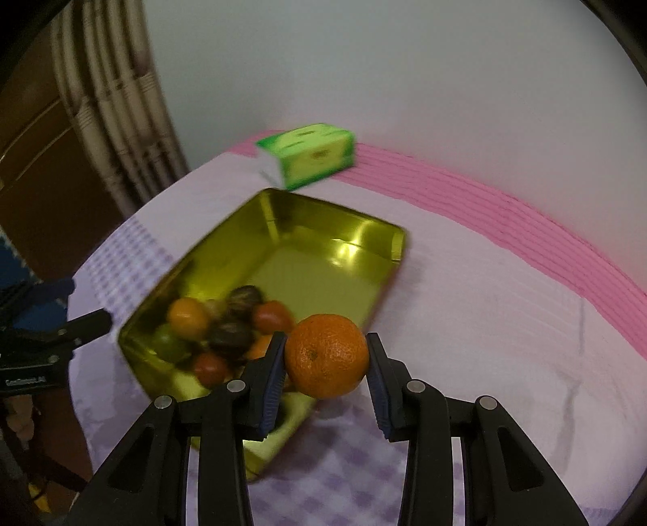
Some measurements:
* **the surface at x=310, y=143 distance from lens (centimeters):** 32.3
* **distance camera to the surface at x=328, y=113 (centimeters):** 44.0
* **range offset the surface at x=329, y=101 behind the surface at x=251, y=229 (centimeters):** 13.7
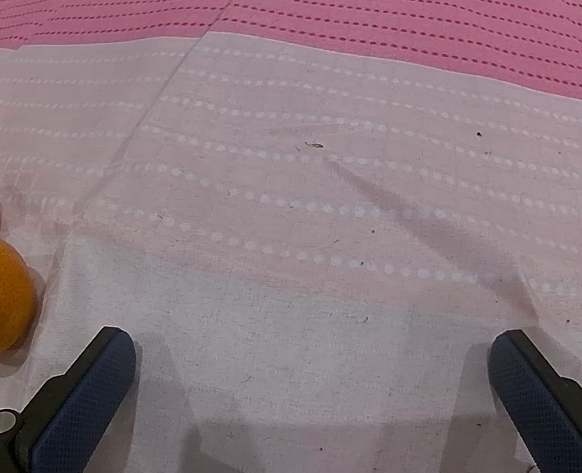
* **the surface at x=60, y=395 distance from lens (centimeters):** 7.5
* **distance camera to the surface at x=367, y=137 (centimeters):** 16.9
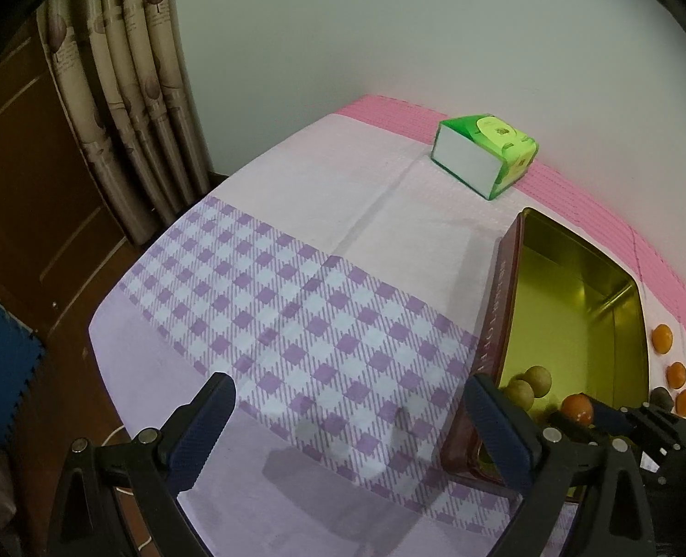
* **the surface at x=372, y=497 distance from lens (centimeters):** 13.7
* **distance camera to the surface at x=327, y=312 (centimeters):** 20.8
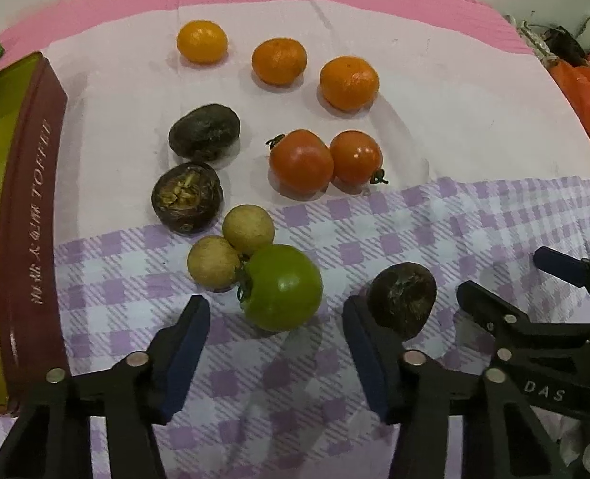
* **the surface at x=353, y=15 distance from lens (centimeters):** 24.5
* **distance camera to the surface at x=466, y=53 (centimeters):** 27.0
